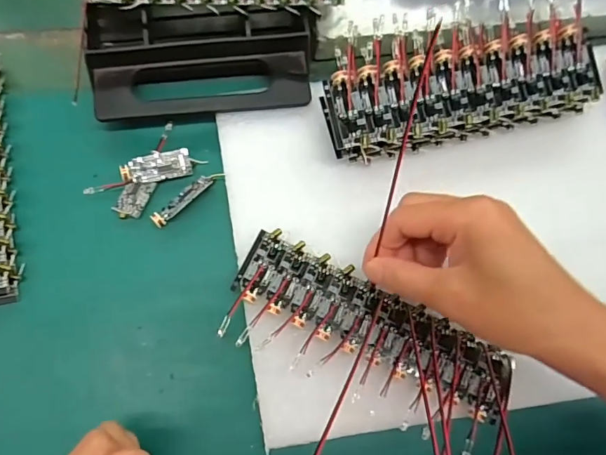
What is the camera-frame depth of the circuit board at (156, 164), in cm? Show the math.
Opposite edges: (120, 175), (192, 159)
True size across the view ~ 4.6 cm
Size in the image = sqrt((192 - 120)**2 + (175 - 159)**2) = 74 px
Focal length ~ 430 px
Distance = focal length * true size / size in the image = 430 * 4.6 / 74 = 26.7 cm
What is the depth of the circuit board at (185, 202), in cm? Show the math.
Opposite edges: (156, 226), (220, 173)
True size across the view ~ 5.2 cm
Size in the image = sqrt((220 - 156)**2 + (226 - 173)**2) = 83 px
Distance = focal length * true size / size in the image = 430 * 5.2 / 83 = 26.9 cm
